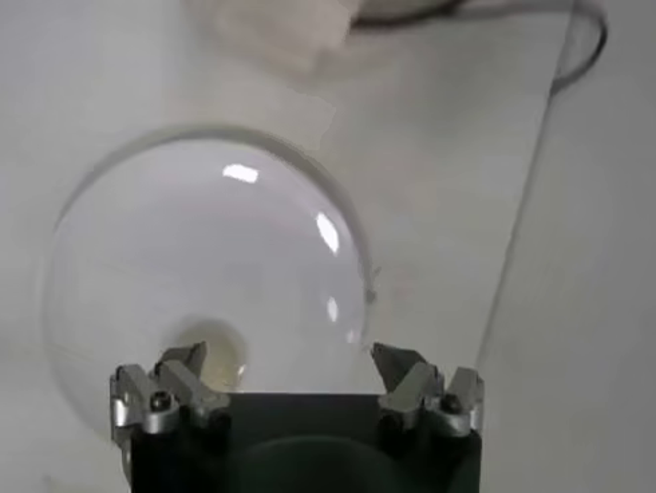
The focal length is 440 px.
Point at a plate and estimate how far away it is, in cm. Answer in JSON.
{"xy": [210, 240], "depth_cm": 42.6}
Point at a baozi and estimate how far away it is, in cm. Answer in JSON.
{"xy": [217, 351], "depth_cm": 42.9}
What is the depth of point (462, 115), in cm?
47.3
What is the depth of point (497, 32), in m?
0.479
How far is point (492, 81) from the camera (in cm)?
47.8
